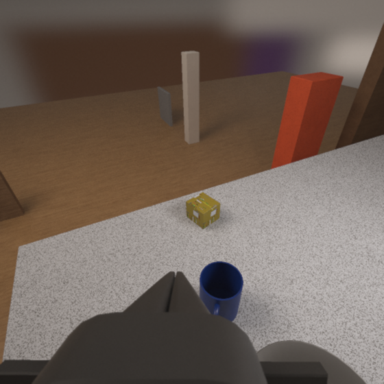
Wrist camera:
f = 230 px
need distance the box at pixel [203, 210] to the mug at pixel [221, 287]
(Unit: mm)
Approx. 212 millimeters
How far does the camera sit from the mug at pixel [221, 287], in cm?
Approx. 52.6 centimeters
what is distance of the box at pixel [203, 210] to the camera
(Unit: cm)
Approx. 65.8 centimeters
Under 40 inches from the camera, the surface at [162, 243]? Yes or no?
Yes
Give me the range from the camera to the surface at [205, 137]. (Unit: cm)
Approx. 267.4 centimeters
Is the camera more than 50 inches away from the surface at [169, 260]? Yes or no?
No
